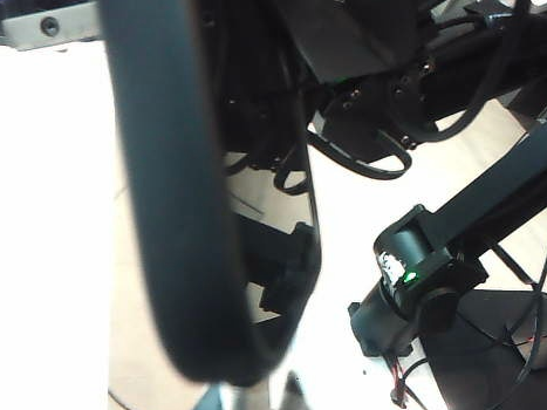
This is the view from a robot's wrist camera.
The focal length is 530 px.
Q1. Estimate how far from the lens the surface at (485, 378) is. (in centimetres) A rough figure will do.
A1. 54 cm

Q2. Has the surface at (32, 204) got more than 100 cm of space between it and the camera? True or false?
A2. false

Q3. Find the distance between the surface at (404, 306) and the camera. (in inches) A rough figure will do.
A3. 17 in

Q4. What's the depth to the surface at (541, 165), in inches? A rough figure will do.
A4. 15 in

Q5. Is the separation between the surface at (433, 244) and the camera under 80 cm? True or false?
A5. true

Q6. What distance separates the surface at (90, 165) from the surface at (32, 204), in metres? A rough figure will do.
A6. 0.08 m

